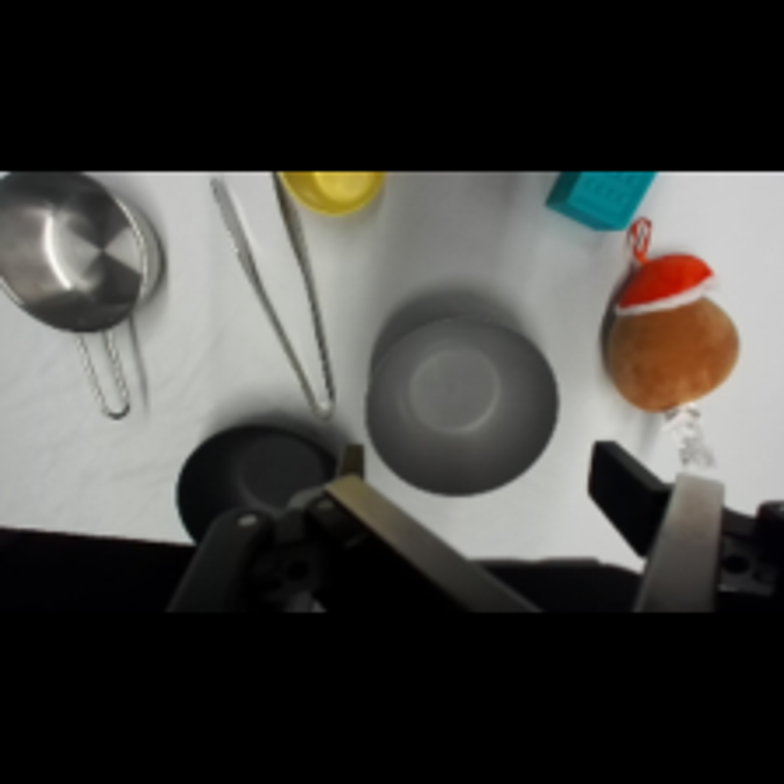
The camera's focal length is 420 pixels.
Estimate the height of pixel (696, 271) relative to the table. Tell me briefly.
Its height is 0.039 m.
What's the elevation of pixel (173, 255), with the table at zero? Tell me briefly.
It's 0.000 m up.
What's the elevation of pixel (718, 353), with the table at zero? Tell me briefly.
Its height is 0.076 m.
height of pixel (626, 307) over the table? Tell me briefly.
Its height is 0.037 m.
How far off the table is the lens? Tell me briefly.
The camera is at 0.418 m.
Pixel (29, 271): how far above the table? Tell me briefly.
Its height is 0.027 m.
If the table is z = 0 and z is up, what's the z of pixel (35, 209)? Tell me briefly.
It's 0.018 m up.
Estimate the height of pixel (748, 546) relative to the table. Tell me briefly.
It's 0.335 m up.
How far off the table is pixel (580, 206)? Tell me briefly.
It's 0.049 m up.
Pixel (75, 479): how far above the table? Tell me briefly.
Its height is 0.000 m.
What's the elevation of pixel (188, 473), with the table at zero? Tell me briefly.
Its height is 0.048 m.
